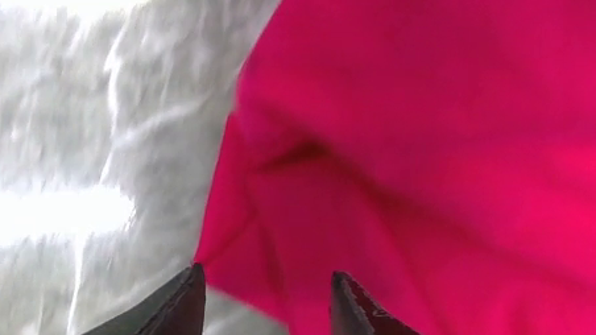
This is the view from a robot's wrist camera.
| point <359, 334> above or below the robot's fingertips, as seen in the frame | below |
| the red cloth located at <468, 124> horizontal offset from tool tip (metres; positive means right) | +0.064 |
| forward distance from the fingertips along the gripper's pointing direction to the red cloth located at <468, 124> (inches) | 1.9 |
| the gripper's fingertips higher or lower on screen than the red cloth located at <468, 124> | lower |
